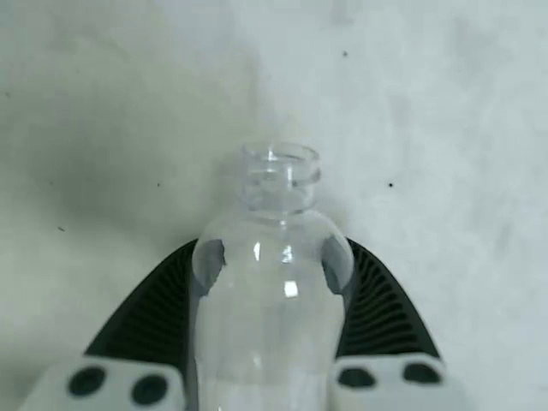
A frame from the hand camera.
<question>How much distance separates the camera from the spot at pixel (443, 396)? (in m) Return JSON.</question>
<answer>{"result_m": 0.072}</answer>
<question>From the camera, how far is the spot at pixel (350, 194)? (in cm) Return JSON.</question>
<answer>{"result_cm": 12.0}</answer>
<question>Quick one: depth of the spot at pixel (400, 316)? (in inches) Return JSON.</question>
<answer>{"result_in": 3.7}</answer>
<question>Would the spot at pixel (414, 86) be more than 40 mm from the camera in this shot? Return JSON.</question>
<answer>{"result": true}</answer>
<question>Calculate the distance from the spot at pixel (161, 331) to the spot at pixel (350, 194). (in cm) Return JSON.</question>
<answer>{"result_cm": 6.7}</answer>
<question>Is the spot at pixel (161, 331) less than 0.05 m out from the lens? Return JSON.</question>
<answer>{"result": false}</answer>
